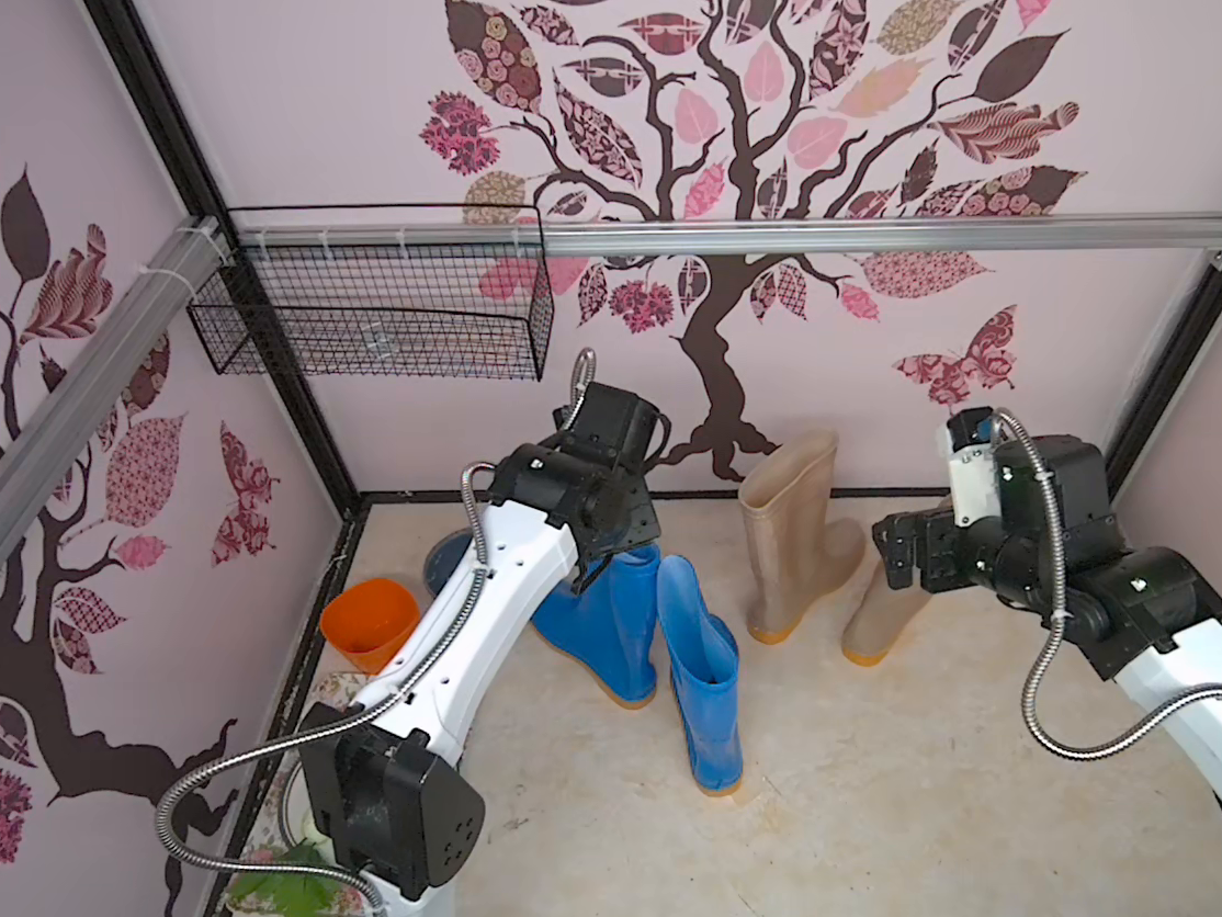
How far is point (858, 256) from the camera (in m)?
0.994
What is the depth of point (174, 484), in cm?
86.6
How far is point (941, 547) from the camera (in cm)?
65.7
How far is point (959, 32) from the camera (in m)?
0.799
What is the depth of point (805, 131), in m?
0.871
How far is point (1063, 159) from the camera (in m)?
0.903
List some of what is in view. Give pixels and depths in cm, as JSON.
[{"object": "black wire basket", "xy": [318, 289], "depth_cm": 96.6}]
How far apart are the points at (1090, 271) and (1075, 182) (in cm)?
13.7
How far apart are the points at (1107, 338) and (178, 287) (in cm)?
114.3
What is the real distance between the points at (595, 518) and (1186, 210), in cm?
85.2
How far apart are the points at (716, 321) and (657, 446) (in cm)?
44.2
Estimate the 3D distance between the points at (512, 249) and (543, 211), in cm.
5.7
